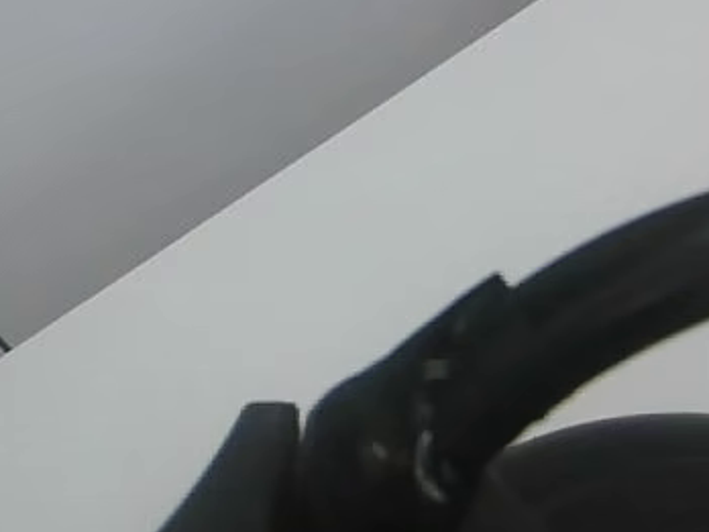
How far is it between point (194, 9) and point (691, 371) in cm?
28.2

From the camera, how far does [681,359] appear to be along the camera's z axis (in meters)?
0.297

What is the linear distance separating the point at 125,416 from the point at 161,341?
3.5cm

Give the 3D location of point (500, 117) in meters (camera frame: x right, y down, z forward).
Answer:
(0.060, -0.061, 0.412)

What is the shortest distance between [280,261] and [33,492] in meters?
0.126

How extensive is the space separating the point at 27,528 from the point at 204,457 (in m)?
0.072

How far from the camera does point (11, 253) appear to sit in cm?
47.9

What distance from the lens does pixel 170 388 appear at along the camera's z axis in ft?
1.261

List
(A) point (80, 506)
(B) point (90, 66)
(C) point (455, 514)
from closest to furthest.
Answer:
1. (C) point (455, 514)
2. (A) point (80, 506)
3. (B) point (90, 66)

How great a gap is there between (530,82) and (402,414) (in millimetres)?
348

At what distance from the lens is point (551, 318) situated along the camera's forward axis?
0.087m

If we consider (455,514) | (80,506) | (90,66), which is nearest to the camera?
(455,514)

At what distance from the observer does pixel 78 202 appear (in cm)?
48.2

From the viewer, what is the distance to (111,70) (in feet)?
1.494

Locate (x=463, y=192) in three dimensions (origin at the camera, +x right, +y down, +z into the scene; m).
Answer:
(0.042, -0.028, 0.388)

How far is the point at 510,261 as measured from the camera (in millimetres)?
352

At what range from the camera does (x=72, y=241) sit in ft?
1.611

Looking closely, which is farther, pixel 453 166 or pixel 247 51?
pixel 247 51

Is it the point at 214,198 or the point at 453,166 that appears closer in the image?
the point at 453,166

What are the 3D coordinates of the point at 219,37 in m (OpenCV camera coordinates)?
(-0.065, -0.109, 0.473)

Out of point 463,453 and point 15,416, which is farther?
point 15,416

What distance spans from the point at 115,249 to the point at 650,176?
0.272 meters

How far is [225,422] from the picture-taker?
36.0cm
